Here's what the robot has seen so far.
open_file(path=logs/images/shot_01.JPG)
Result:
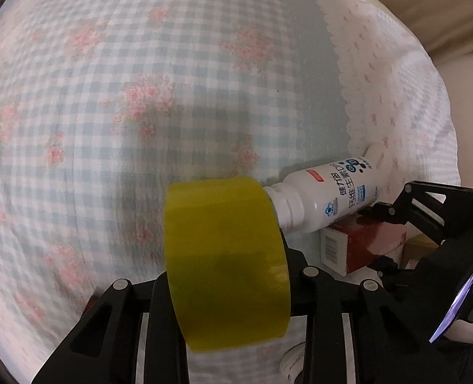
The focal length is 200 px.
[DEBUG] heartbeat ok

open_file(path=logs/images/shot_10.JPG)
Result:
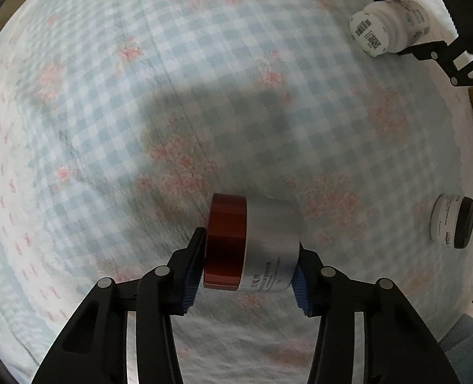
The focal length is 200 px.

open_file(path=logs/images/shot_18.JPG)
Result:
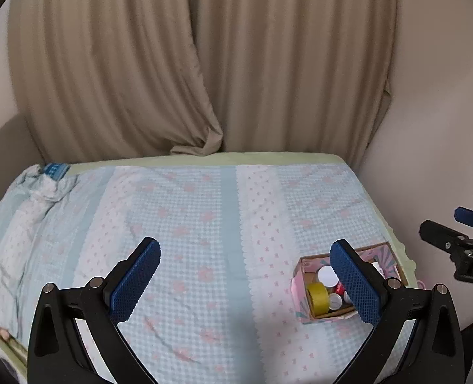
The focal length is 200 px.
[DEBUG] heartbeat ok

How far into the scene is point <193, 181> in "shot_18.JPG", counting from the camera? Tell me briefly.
About 80 centimetres.
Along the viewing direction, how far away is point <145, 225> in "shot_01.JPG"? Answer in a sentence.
I'd say 13 centimetres.
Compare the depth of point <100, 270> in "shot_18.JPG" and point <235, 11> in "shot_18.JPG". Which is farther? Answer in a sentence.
Point <235, 11> in "shot_18.JPG", it's more distant.
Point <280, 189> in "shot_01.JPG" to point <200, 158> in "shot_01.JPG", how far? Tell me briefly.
About 6 centimetres.
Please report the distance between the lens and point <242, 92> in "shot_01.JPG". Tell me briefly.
Approximately 14 centimetres.
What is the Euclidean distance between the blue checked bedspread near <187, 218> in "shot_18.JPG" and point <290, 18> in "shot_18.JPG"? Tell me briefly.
Estimated: 89 centimetres.
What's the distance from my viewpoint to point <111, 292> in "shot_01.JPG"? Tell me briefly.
About 6 centimetres.
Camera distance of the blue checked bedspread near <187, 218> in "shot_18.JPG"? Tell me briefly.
67 centimetres or so.
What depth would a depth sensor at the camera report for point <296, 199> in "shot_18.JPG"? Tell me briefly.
Estimated at 74 centimetres.
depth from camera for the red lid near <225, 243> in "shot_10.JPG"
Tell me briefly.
Around 9 centimetres.
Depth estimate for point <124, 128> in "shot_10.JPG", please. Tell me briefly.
Approximately 11 centimetres.
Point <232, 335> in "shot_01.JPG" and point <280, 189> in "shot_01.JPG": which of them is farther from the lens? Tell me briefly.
Looks like point <280, 189> in "shot_01.JPG".
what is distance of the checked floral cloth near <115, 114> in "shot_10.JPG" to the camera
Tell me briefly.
About 11 centimetres.
